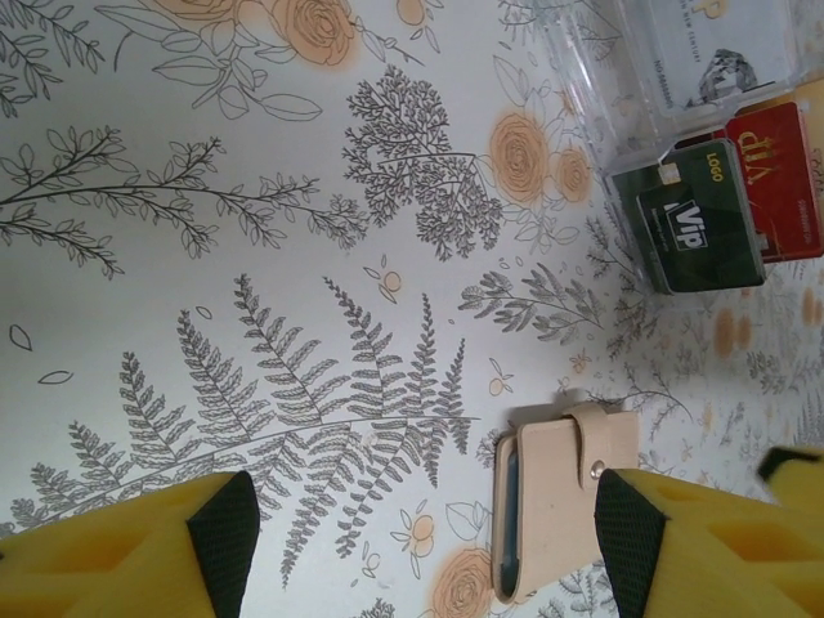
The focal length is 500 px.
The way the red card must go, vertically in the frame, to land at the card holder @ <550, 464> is down.
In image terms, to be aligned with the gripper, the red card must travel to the left.
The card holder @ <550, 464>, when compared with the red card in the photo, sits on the left.
